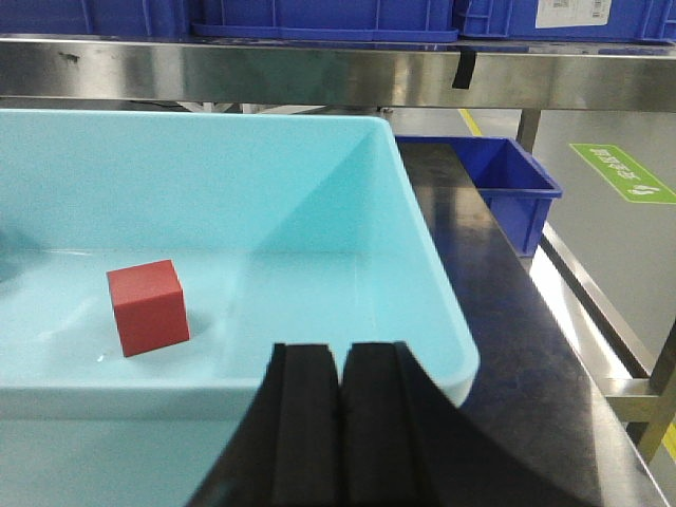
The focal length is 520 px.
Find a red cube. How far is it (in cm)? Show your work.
Pixel: (150, 307)
Edges: (140, 265), (159, 348)
Apparent size = sqrt((159 - 140)^2 + (348 - 265)^2) = 85 px
Physical size: about 4.8 cm
Depth = focal length * physical size / apparent size = 520 * 4.8 / 85 = 29.4 cm
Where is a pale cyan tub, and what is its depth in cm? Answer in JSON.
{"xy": [429, 264], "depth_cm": 19.2}
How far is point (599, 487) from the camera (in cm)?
22.4
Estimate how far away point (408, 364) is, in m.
0.103
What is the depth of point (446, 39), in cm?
70.4
